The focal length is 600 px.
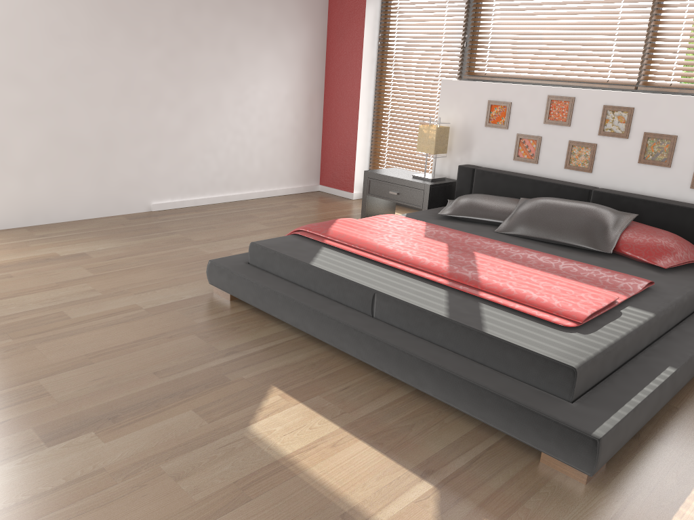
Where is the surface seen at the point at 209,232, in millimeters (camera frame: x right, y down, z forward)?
(-1032, -205, 4496)

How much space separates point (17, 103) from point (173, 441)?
316 centimetres

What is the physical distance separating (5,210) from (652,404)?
4151 millimetres

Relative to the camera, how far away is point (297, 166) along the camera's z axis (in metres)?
6.03

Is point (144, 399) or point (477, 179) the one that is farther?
point (477, 179)

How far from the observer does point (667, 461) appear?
6.81 ft

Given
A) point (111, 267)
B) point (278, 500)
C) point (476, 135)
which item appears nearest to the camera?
point (278, 500)

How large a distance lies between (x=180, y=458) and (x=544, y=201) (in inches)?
106

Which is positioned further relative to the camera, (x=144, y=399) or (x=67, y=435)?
(x=144, y=399)

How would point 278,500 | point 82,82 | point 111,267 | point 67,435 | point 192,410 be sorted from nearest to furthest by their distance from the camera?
point 278,500, point 67,435, point 192,410, point 111,267, point 82,82

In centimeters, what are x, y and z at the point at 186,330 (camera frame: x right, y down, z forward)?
(-76, 33, 284)

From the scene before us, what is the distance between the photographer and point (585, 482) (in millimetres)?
1924

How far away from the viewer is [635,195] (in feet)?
12.6

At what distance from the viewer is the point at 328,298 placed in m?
2.86

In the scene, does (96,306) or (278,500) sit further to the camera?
(96,306)

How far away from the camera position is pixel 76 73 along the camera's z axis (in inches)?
170

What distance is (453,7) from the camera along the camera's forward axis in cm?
501

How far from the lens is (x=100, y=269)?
11.8 ft

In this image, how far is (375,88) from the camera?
5755 millimetres

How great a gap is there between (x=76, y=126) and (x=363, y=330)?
3.08 m

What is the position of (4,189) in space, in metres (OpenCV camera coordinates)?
(-2.38, -0.49, 4.18)

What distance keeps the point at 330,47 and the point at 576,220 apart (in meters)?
3.34

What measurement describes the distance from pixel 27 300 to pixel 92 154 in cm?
182
